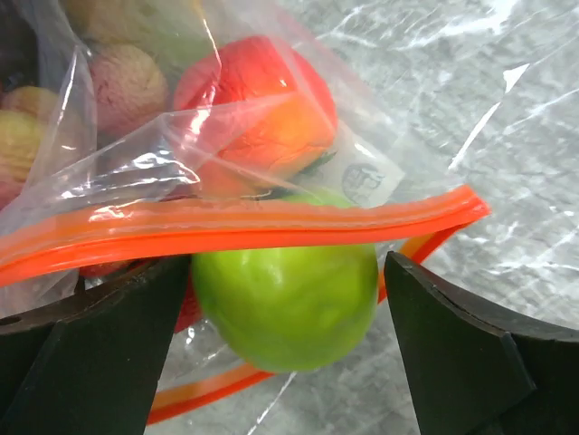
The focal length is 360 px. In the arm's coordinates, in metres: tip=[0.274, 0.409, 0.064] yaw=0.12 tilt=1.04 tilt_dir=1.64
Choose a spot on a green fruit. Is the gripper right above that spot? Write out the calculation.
Green fruit: at (292, 308)
Where the gripper would land: (283, 259)
Error right in the picture ≈ 0.002 m
Error up in the picture ≈ -0.017 m
Picture right, in the arm's axes = (cos(yaw), sin(yaw)) = (cos(0.12), sin(0.12)) = (0.993, 0.120)
Picture up, in the arm's axes = (-sin(yaw), cos(yaw)) = (-0.120, 0.993)
Move = error right · picture right + error up · picture up = 0.002 · (0.993, 0.120) + (-0.017) · (-0.120, 0.993) = (0.004, -0.017) m
Target = tip + move = (0.274, 0.409) + (0.004, -0.017) = (0.278, 0.392) m
Distance to move = √(0.004² + (-0.017)²) = 0.017 m
Lined up (within 0.02 m)? 0.017 < 0.02, so yes
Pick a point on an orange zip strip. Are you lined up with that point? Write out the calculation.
Orange zip strip: at (103, 244)
Where the gripper would land: (283, 259)
Error right in the picture ≈ -0.048 m
Error up in the picture ≈ 0.002 m
Picture right, in the arm's axes = (cos(yaw), sin(yaw)) = (cos(0.12), sin(0.12)) = (0.993, 0.120)
Picture up, in the arm's axes = (-sin(yaw), cos(yaw)) = (-0.120, 0.993)
Move = error right · picture right + error up · picture up = -0.048 · (0.993, 0.120) + 0.002 · (-0.120, 0.993) = (-0.048, -0.004) m
Target = tip + move = (0.274, 0.409) + (-0.048, -0.004) = (0.226, 0.405) m
Distance to move = √((-0.048)² + (-0.004)²) = 0.048 m
Lined up (within 0.02 m)? 0.048 ≥ 0.02, so no
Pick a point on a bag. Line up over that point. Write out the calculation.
Bag: at (212, 112)
Where the gripper would land: (283, 259)
Error right in the picture ≈ -0.029 m
Error up in the picture ≈ 0.058 m
Picture right, in the arm's axes = (cos(yaw), sin(yaw)) = (cos(0.12), sin(0.12)) = (0.993, 0.120)
Picture up, in the arm's axes = (-sin(yaw), cos(yaw)) = (-0.120, 0.993)
Move = error right · picture right + error up · picture up = -0.029 · (0.993, 0.120) + 0.058 · (-0.120, 0.993) = (-0.036, 0.054) m
Target = tip + move = (0.274, 0.409) + (-0.036, 0.054) = (0.238, 0.463) m
Distance to move = √((-0.036)² + 0.054²) = 0.065 m
Lined up to begin with (within 0.02 m)? 0.065 ≥ 0.02, so no
